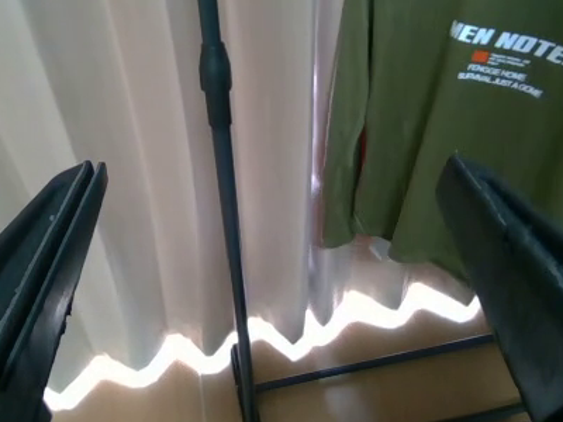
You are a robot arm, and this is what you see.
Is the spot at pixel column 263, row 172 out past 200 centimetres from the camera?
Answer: no
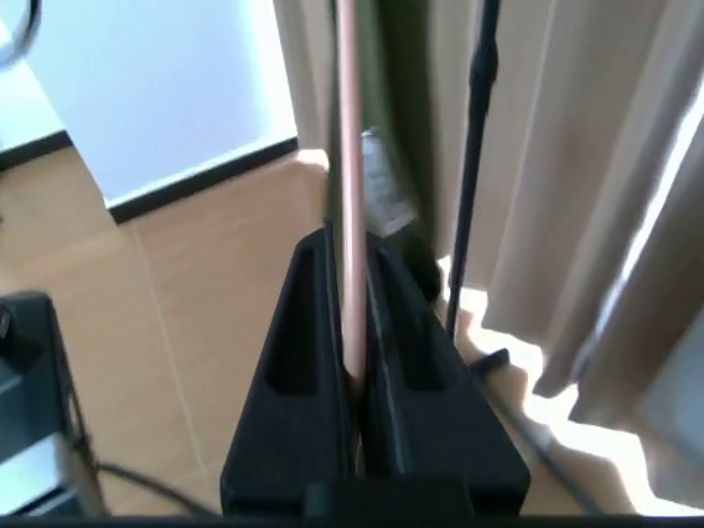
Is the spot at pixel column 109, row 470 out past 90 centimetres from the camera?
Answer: yes
